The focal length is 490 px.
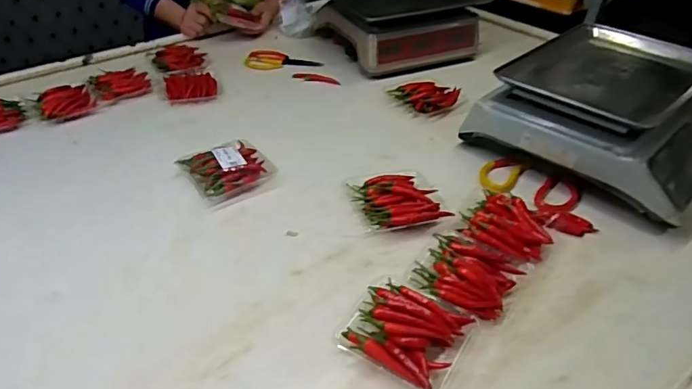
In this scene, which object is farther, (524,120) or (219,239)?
(524,120)

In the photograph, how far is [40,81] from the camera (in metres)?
0.966

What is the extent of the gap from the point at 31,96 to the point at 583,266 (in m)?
1.007

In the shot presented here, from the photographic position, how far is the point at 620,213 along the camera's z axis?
784 mm

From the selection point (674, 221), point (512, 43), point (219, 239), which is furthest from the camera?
point (512, 43)

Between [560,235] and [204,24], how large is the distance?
3.104ft

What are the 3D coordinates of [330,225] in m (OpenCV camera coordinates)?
(-0.026, 0.046, 0.703)

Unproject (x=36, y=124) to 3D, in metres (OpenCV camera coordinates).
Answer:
(-0.580, -0.132, 0.851)

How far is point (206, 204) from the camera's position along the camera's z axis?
0.712m

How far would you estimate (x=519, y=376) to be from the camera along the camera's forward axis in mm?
542

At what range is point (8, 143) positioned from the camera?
802 millimetres

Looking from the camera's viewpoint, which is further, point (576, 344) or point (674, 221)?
point (674, 221)

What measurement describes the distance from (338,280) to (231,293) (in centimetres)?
13.9

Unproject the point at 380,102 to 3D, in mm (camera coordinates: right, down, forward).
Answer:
(63, -183, 1026)

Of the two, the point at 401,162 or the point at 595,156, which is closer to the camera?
the point at 595,156

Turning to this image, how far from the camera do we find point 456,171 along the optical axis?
846mm

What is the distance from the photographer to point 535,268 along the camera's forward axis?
26.08 inches

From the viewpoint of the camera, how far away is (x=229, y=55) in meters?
1.156

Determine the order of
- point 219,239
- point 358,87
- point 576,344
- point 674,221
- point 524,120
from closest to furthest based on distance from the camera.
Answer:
point 576,344 < point 219,239 < point 674,221 < point 524,120 < point 358,87

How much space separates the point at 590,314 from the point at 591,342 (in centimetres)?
4.4

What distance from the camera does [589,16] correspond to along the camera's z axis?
4.391ft

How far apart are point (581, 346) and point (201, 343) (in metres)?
0.433

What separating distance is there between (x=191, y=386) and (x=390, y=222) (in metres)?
0.347
